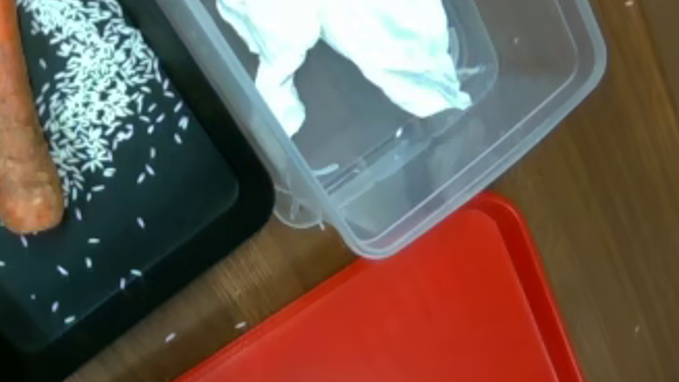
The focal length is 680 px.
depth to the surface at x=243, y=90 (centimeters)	31
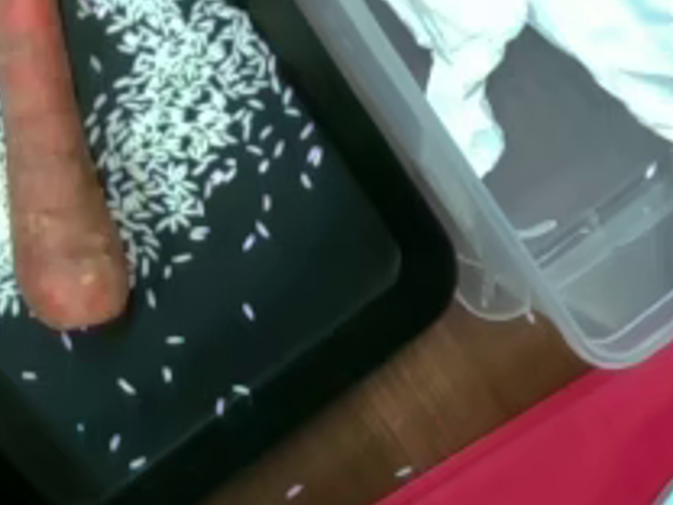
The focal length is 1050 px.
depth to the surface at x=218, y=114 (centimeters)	40
